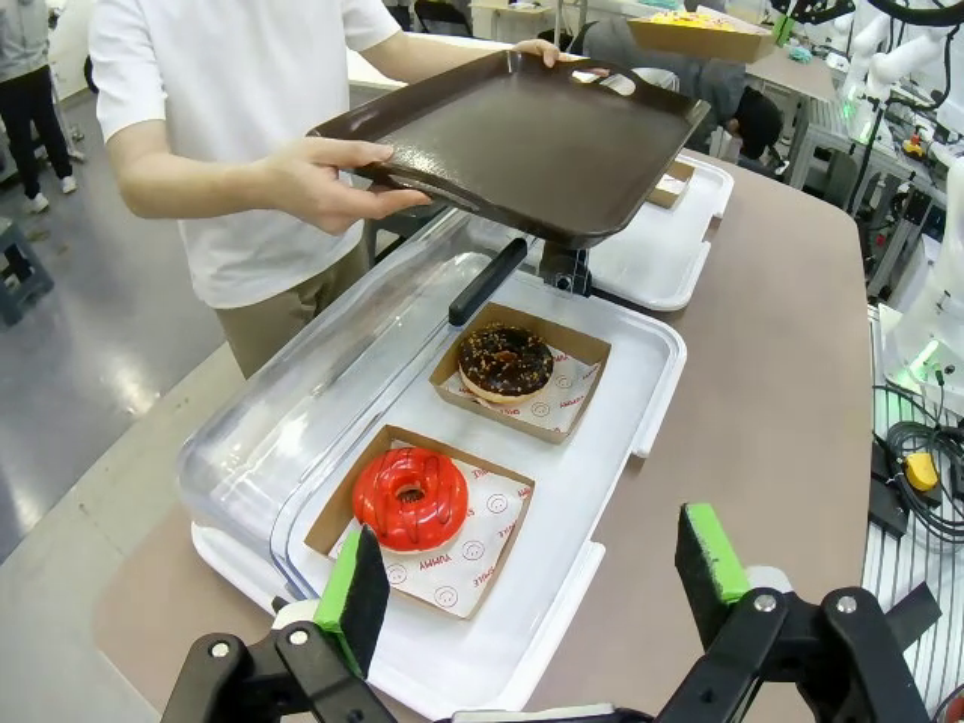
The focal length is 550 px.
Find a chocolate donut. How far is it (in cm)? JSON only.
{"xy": [508, 359], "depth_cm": 52.5}
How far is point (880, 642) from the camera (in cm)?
7.0
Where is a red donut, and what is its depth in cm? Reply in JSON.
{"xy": [411, 497], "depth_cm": 42.5}
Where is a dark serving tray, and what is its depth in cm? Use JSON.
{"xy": [526, 142], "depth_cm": 50.4}
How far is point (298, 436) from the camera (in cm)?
48.7
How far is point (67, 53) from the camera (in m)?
2.82
